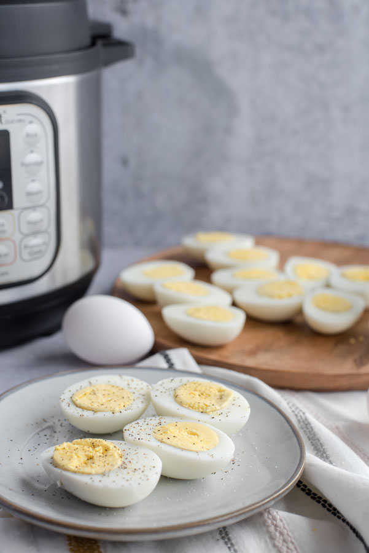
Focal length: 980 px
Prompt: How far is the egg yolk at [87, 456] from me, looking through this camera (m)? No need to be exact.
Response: 0.45

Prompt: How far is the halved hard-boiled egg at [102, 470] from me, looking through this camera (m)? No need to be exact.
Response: 0.44

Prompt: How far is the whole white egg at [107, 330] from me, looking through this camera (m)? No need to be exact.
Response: 0.59

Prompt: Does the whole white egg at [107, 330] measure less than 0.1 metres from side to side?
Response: yes

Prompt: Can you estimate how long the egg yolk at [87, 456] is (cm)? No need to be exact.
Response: 3

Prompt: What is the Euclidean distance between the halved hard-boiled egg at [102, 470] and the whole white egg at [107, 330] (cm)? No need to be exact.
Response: 16

